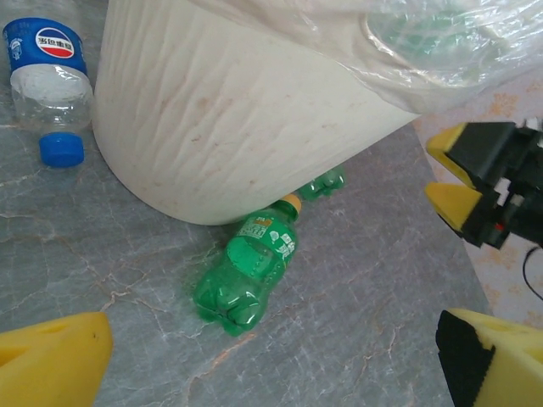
(1) To push the blue cap at (61, 148) closer to the green bottle at (232, 292), which way in the camera image should the gripper shove it, left or right?
Solution: right
(2) Would shoving the blue cap at (61, 148) leftward bring it closer to the middle of the picture?
Solution: no
